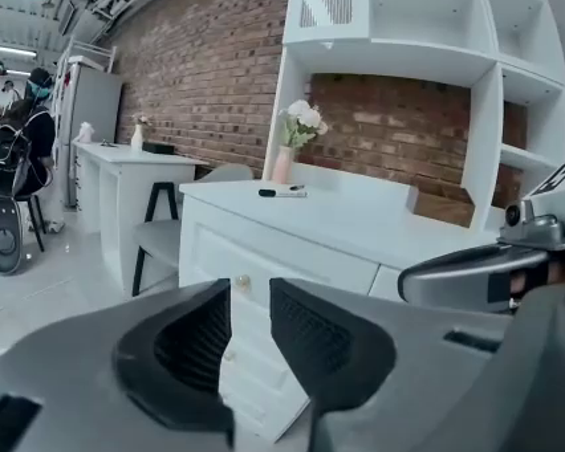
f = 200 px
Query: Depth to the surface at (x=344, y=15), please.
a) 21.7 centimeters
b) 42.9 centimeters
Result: b) 42.9 centimeters
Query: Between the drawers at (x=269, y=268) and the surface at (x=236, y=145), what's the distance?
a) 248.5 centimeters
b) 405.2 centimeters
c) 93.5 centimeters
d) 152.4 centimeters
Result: c) 93.5 centimeters
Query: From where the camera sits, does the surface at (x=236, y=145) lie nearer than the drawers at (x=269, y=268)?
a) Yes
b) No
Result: b) No
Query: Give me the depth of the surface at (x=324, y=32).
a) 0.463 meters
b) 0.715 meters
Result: a) 0.463 meters
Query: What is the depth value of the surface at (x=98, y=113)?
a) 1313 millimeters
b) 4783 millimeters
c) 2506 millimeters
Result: a) 1313 millimeters
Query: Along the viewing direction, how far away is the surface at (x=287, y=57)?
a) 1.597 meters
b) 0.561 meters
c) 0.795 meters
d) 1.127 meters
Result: b) 0.561 meters
